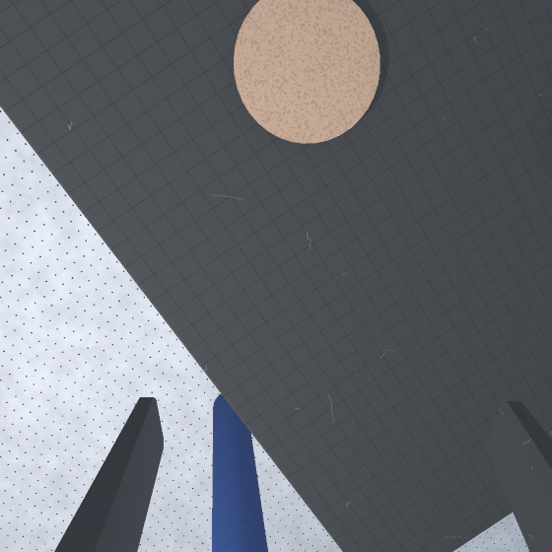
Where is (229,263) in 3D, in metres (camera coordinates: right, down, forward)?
(-0.033, -0.009, 0.308)

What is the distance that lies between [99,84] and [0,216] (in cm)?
88.8

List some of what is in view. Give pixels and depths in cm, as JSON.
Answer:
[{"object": "coaster", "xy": [307, 67], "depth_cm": 28.4}]

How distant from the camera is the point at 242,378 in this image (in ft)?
1.07

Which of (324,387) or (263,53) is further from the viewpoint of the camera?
(324,387)

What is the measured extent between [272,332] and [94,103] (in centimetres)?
19.2

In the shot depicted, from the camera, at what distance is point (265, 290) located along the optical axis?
0.32 metres

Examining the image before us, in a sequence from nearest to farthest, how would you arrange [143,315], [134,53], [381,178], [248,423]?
1. [134,53]
2. [381,178]
3. [248,423]
4. [143,315]

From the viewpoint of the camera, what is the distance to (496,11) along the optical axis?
297 millimetres

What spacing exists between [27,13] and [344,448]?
367 millimetres

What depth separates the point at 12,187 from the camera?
988 mm

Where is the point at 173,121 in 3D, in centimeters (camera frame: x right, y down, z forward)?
(-6.6, -10.0, 28.4)

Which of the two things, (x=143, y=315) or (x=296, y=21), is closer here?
(x=296, y=21)

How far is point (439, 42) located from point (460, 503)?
36.5cm

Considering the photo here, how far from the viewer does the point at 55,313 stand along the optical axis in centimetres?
105.8

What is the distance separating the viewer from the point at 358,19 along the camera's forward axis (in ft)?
0.93

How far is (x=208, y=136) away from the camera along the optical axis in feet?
0.95

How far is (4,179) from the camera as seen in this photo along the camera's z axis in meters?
0.98
